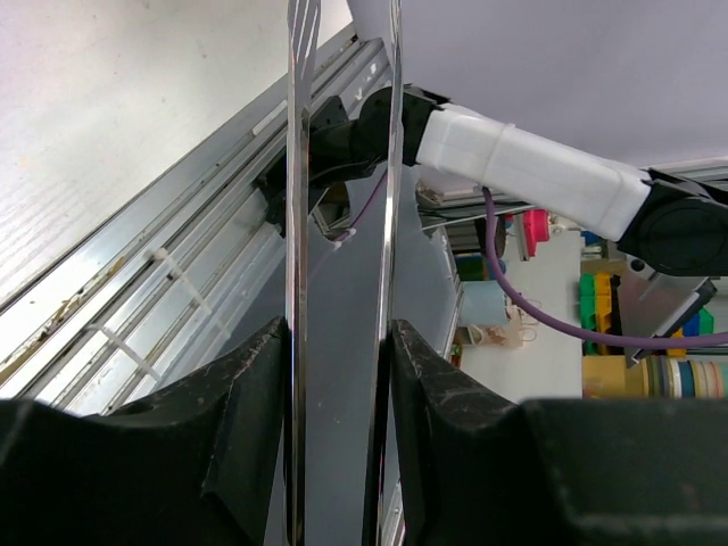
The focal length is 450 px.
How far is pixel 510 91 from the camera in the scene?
664 millimetres

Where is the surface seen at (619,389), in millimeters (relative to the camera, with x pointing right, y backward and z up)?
(1363, -2284, -580)

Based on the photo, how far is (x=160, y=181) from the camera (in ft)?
1.094

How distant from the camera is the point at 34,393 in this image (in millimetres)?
251

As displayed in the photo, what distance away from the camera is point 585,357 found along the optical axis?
2443mm

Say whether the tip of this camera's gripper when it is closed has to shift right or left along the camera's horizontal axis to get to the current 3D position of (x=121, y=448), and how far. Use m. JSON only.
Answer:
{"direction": "left", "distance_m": 0.019}

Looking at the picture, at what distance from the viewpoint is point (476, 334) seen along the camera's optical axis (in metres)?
2.636

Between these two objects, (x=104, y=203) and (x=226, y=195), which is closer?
(x=104, y=203)

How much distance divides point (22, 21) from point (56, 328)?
17.7 cm

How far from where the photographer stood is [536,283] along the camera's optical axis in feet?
8.955

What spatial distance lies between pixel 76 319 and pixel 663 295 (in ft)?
2.679

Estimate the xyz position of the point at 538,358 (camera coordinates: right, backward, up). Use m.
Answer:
(1.039, -2.522, -0.463)

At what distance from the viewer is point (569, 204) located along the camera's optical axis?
38.2cm

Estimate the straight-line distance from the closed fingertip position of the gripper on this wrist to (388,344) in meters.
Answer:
0.025

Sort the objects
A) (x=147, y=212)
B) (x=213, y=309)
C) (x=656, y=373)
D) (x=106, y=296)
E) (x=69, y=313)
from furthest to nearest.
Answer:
1. (x=656, y=373)
2. (x=213, y=309)
3. (x=147, y=212)
4. (x=106, y=296)
5. (x=69, y=313)

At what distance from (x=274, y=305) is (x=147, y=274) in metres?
0.144

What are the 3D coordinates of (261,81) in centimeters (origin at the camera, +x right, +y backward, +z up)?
(-9.2, -43.4, 19.2)

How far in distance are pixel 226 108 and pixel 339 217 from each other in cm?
19.7

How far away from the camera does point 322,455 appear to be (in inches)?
19.67

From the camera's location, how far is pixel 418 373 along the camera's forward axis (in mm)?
95

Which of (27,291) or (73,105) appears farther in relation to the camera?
(73,105)

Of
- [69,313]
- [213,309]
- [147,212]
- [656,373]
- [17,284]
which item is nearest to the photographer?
[17,284]

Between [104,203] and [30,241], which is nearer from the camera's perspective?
[30,241]

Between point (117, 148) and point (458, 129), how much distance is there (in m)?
0.277

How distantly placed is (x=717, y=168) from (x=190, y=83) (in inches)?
26.99

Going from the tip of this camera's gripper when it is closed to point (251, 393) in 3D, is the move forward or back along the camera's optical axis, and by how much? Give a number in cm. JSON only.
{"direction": "back", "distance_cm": 5.6}

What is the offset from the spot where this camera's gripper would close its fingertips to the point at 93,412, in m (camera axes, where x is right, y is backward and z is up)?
(-0.161, -0.131, -0.069)
